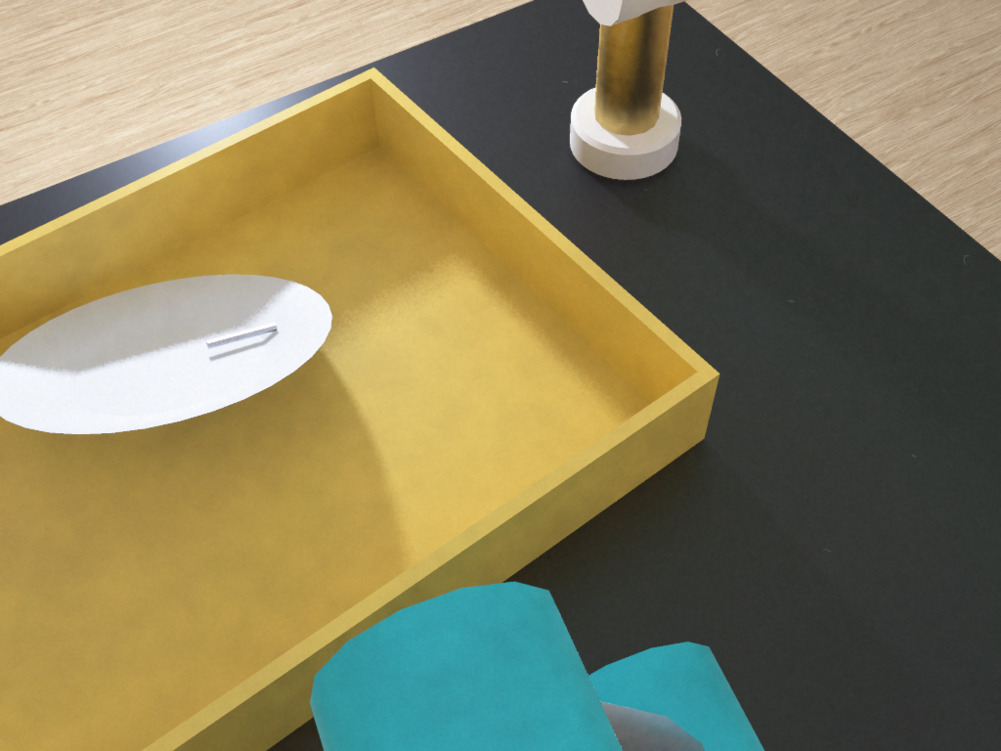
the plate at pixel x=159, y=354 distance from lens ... 0.794 m.
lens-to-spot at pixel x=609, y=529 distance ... 0.736 m.
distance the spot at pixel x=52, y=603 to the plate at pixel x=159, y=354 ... 0.187 m.
